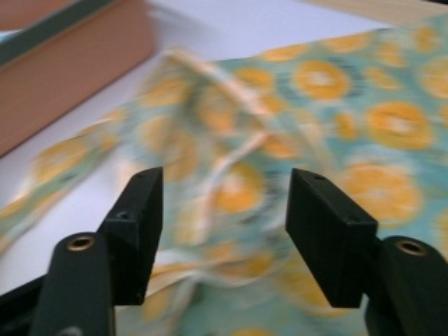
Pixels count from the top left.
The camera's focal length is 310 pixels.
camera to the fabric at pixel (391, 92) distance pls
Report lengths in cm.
25.7 centimeters

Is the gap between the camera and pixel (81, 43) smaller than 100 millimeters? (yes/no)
no

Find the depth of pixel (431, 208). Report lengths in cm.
19.5 centimeters

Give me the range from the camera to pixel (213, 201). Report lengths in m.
0.216 meters

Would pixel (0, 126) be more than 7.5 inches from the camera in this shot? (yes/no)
yes

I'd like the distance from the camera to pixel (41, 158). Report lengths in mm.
259 millimeters

